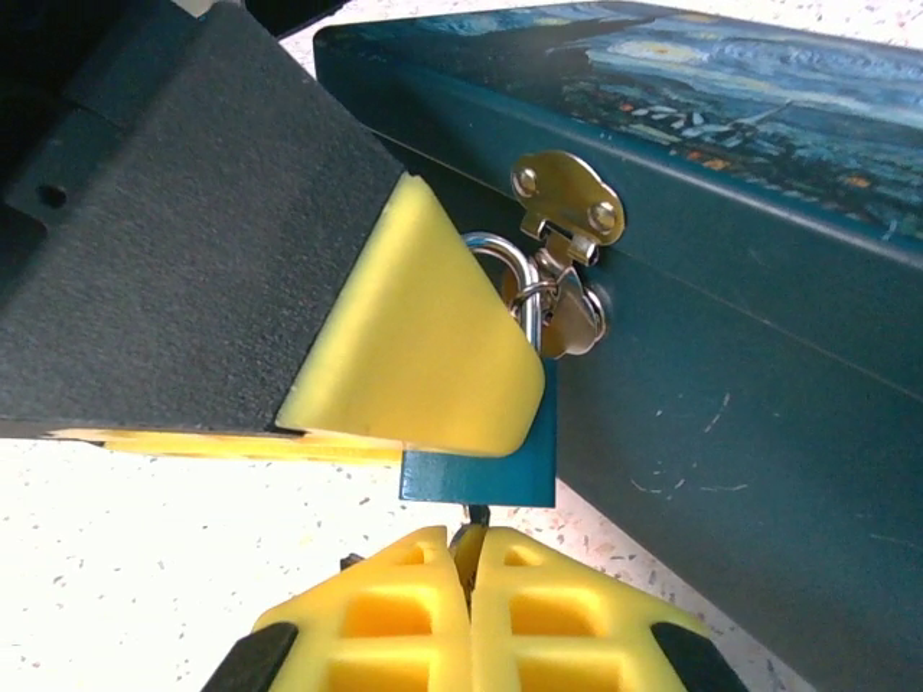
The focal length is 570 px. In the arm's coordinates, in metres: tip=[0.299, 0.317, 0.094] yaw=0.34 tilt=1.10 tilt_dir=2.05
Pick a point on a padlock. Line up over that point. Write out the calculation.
Padlock: pixel (517, 479)
Where the gripper would land: (549, 638)
Offset right in the image ≈ 0.010 m (measured parallel to the ground, though from here the point appears left of the landing spot)
Offset up in the image ≈ 0.009 m
Image right, in the arm's axes = (cos(yaw), sin(yaw)) = (cos(0.34), sin(0.34)) = (0.943, 0.333)
Image up, in the arm's axes = (-sin(yaw), cos(yaw)) = (-0.333, 0.943)
Move = offset right · image right + offset up · image up = 0.010 · (0.943, 0.333) + 0.009 · (-0.333, 0.943) = (0.006, 0.012) m
Goal = tip + move = (0.299, 0.317) + (0.006, 0.012) = (0.305, 0.329) m
Length of the move = √(0.006² + 0.012²) = 0.013 m
Lined up already (within 0.02 m)? 0.013 < 0.02, so yes
